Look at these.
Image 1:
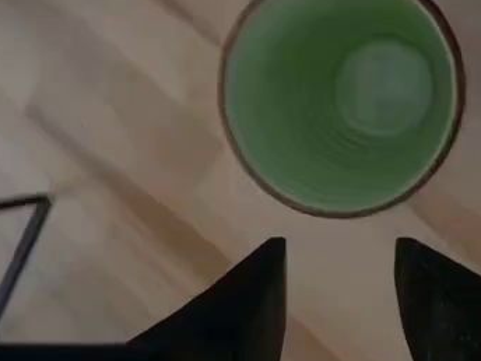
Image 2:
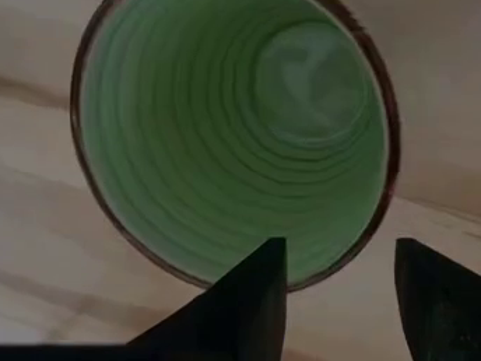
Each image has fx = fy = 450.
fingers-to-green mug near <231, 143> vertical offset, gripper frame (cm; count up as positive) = 0.9
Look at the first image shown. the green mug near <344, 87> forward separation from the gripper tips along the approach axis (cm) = 16.1
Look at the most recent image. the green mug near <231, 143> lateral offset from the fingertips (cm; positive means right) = -4.0
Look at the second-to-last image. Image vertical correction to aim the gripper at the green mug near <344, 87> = up
